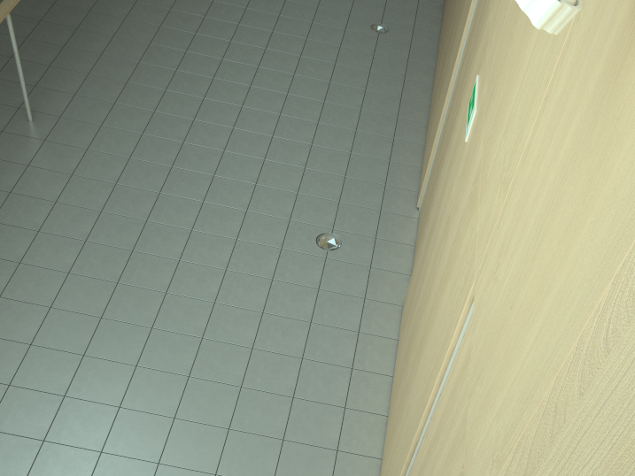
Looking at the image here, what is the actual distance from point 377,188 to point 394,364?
5.90 feet

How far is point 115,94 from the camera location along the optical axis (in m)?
6.68

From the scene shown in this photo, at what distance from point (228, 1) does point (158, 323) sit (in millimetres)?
4243

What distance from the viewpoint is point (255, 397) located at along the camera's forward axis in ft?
14.7

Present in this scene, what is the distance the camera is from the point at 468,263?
104 inches

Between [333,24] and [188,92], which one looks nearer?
[188,92]

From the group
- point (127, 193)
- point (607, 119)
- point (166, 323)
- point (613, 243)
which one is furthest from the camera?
point (127, 193)

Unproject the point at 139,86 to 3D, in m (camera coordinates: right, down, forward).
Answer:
(-1.47, -1.20, 6.81)

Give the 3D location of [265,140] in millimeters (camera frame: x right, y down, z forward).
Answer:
(-415, -747, 6467)

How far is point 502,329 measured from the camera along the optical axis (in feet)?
5.96

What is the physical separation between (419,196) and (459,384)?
367cm

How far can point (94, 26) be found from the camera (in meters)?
7.43

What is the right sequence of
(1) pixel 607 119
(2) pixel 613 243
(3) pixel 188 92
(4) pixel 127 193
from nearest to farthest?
(2) pixel 613 243, (1) pixel 607 119, (4) pixel 127 193, (3) pixel 188 92

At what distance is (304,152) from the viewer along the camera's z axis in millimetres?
6407

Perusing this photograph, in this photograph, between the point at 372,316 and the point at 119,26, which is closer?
the point at 372,316

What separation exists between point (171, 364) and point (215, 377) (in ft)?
0.94

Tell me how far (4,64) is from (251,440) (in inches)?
165

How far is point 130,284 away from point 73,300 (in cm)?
37

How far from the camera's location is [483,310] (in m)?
2.14

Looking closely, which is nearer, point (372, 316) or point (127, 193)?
point (372, 316)

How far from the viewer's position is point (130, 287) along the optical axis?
5.06 meters

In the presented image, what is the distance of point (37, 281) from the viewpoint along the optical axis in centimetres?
500

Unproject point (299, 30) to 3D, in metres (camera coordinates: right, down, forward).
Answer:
(-0.16, -1.88, 7.85)
